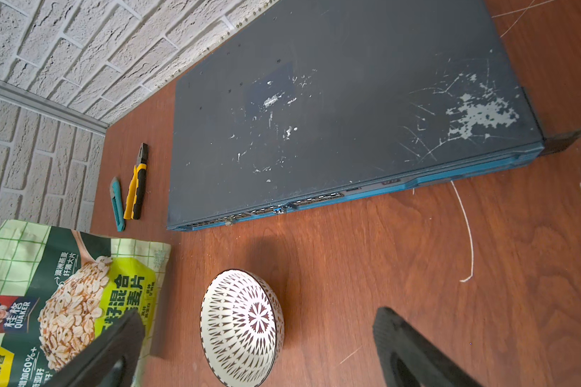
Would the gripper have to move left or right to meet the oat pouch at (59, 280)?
Should be left.
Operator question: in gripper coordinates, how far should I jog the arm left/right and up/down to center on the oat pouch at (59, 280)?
The gripper should go 26.4 cm left and 15.5 cm down.
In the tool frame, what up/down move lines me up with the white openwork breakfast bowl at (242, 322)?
It's 19.8 cm down.
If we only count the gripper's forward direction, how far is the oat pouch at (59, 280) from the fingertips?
16.5 cm in the pointing direction.
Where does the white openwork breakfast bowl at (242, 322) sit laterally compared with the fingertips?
It comes to 2.5 cm left.
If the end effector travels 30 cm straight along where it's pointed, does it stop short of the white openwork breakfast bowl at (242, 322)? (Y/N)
N
